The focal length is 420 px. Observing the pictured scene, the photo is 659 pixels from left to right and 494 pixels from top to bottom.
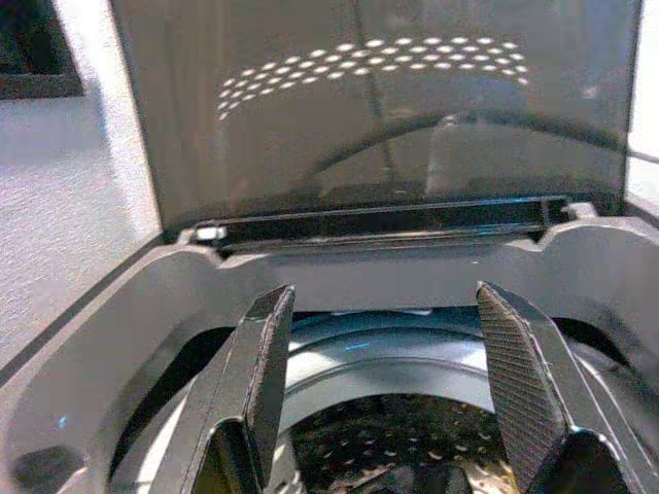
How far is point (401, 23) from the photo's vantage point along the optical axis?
33.6 centimetres

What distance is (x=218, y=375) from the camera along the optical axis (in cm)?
7.7

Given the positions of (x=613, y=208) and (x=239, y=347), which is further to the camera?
(x=613, y=208)

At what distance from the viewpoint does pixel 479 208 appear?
14.50 inches

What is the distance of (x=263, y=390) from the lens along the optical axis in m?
0.08

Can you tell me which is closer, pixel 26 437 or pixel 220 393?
pixel 220 393

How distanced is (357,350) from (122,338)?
0.821 feet

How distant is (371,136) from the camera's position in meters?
0.38

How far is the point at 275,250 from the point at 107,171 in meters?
0.31

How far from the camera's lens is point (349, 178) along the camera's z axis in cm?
40.0

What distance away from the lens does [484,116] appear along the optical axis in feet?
1.17

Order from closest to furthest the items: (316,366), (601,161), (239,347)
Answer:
(239,347), (601,161), (316,366)

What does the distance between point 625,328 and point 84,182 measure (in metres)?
0.59

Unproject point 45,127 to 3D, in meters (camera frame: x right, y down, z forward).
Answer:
(-0.318, -0.131, 0.464)

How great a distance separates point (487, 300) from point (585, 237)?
286 mm

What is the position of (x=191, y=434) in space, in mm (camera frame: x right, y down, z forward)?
(-23, 31, 67)

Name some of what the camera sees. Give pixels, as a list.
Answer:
- drum (402, 444)

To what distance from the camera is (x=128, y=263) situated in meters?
0.36
